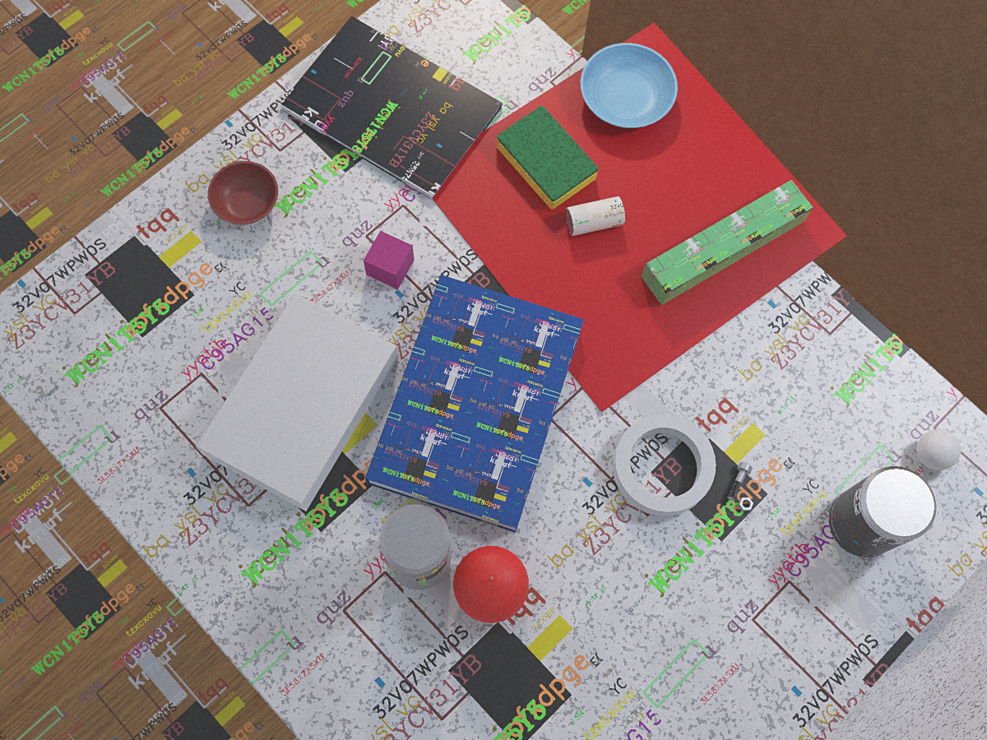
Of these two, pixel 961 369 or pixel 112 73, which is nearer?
pixel 961 369

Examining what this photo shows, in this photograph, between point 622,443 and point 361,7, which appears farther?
point 361,7

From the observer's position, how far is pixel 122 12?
2.11 metres

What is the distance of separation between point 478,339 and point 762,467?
1.103 ft

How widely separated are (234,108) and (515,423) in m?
1.13

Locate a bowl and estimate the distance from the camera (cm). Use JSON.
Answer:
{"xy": [628, 85], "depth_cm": 134.7}

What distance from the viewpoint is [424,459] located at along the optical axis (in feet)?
3.85

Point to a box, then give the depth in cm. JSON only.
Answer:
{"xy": [298, 401], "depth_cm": 117.9}

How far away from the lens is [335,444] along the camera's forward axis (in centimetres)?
116.6

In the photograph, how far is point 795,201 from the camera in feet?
4.15

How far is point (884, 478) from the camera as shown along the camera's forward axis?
1.09 metres

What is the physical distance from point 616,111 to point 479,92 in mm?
165

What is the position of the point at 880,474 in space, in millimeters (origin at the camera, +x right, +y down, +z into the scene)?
(379, 103, 1095)

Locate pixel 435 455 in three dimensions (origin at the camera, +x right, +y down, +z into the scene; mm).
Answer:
(-61, 90, 1174)

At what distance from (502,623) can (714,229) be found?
1.611ft

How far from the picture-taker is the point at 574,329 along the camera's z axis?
1.22 m

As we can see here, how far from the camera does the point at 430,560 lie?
3.431 ft

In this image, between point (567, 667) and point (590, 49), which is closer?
point (567, 667)

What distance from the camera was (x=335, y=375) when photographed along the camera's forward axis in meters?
1.19
